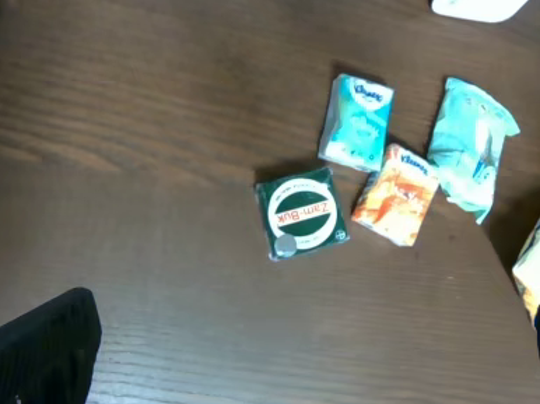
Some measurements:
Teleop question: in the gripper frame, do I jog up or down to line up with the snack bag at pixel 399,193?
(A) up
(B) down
B
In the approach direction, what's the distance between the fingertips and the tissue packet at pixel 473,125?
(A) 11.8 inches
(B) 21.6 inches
A
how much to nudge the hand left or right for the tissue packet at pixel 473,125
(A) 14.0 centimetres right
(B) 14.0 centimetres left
A
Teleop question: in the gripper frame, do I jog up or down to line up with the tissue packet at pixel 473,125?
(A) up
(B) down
B
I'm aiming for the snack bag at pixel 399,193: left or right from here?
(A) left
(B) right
B
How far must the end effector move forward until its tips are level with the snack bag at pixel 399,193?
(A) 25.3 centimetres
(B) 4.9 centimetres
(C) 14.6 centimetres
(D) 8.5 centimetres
A
